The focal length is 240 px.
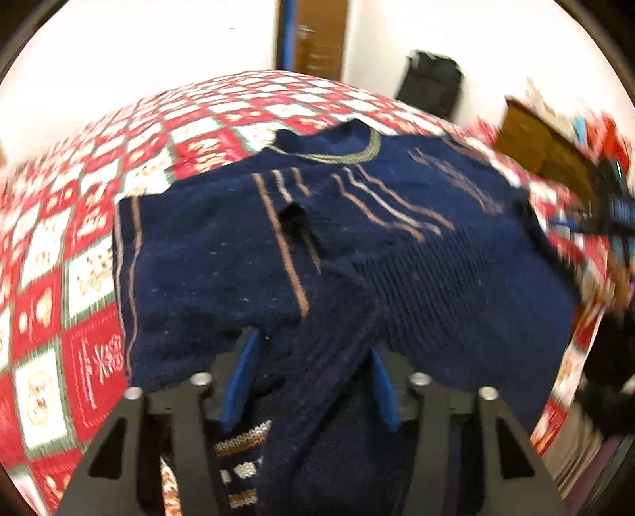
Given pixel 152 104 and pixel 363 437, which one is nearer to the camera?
pixel 363 437

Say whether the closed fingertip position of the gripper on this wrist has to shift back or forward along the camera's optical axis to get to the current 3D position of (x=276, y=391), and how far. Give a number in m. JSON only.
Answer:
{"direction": "back", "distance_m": 0.031}

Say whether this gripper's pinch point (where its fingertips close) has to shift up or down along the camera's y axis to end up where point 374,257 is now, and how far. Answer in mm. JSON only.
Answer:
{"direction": "up", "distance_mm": 42}

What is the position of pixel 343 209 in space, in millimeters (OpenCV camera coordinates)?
(24, -45, 178)

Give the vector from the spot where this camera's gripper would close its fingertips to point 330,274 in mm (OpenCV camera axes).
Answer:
(11, -32, 3)

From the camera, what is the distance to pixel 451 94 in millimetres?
1153

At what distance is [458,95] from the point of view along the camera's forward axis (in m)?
1.15

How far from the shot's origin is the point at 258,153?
226 mm

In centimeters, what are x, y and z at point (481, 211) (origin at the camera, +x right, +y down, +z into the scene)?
(17.7, -6.0, 20.1)

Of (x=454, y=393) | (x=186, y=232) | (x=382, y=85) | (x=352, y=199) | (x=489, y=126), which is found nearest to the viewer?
(x=454, y=393)

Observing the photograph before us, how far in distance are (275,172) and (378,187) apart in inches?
3.62

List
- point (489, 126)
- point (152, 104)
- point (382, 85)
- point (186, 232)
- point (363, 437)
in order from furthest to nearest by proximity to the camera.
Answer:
point (382, 85), point (489, 126), point (152, 104), point (186, 232), point (363, 437)

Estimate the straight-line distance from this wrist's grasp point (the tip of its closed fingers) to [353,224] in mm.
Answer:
81

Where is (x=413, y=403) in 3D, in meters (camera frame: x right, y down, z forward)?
(0.032, 0.042, 0.063)

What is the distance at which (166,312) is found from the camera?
0.11m

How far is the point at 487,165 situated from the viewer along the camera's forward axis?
0.27m

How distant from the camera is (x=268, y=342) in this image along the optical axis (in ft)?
0.37

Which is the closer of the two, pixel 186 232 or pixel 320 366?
pixel 320 366

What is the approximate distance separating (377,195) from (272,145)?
0.13 metres

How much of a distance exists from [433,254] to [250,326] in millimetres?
121

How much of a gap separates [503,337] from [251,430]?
0.16m

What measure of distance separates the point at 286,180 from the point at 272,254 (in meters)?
0.08

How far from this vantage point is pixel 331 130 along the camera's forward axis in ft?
0.91

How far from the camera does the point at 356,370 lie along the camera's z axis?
10.0cm

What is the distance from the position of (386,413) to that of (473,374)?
78 mm

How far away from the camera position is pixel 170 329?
104 millimetres

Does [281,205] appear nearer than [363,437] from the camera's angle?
No
